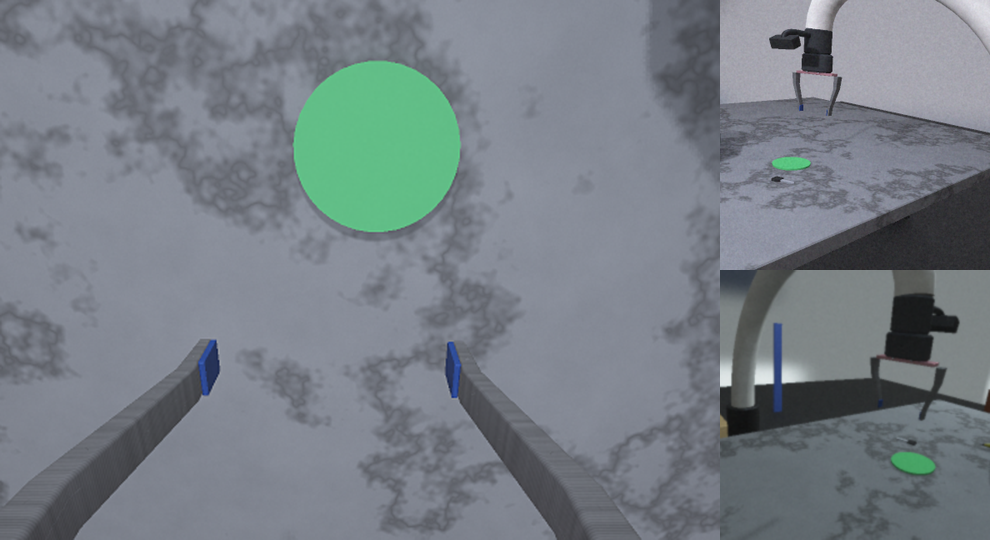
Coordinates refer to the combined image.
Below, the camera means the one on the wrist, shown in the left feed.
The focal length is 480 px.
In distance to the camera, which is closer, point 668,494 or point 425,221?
point 425,221

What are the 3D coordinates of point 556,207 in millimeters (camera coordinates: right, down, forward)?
(112, -36, 271)

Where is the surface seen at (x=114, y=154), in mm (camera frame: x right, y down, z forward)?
(-136, -64, 264)

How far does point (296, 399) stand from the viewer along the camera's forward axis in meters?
0.318

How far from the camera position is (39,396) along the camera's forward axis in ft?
1.049

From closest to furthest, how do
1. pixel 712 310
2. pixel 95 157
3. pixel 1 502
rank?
pixel 95 157
pixel 712 310
pixel 1 502

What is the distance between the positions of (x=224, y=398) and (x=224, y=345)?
0.041 meters

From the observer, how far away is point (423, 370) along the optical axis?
0.309m

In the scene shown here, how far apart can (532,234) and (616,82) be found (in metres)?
0.089

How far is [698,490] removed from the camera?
1.113ft

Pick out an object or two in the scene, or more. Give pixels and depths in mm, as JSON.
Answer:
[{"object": "coaster", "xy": [377, 147], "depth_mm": 257}]

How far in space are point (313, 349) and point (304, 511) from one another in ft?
0.446

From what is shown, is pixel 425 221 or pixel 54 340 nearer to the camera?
pixel 425 221

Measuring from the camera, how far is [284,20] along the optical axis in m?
0.240

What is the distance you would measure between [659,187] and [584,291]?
0.231 ft

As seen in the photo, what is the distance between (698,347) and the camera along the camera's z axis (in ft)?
0.984

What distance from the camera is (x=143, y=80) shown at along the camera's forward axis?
0.822 ft

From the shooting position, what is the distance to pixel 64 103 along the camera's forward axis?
0.255m
